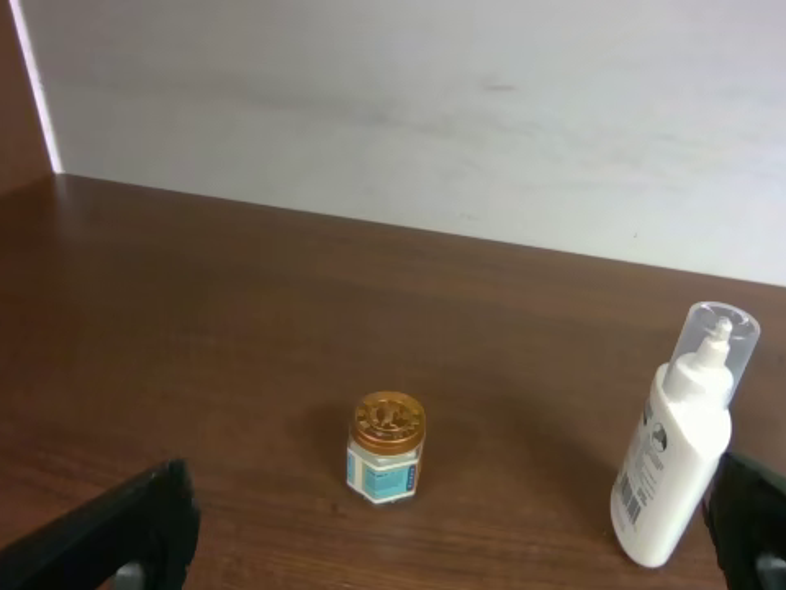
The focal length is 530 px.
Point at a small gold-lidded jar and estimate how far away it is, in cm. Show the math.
Position in the image: (387, 449)
Opposite edges: (376, 504), (394, 392)
Span in pixels = sqrt((394 - 376)^2 + (504 - 392)^2) = 113 px
Real span: about 6.0 cm
Depth = focal length * real span / span in pixels = 530 * 6.0 / 113 = 28.1 cm
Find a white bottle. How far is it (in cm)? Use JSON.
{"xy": [678, 435], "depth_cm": 23.2}
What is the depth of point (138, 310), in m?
0.429
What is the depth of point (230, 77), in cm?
59.4
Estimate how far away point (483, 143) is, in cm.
59.1
